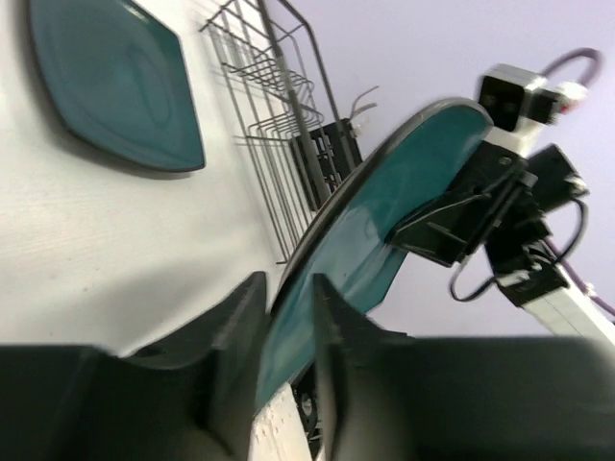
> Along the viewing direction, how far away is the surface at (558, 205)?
approx. 339 millimeters
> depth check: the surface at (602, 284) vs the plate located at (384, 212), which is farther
the surface at (602, 284)
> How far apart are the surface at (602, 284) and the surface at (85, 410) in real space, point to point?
approx. 805 millimeters
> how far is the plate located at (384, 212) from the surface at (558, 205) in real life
approx. 218 millimeters
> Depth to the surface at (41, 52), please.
approx. 268 millimeters
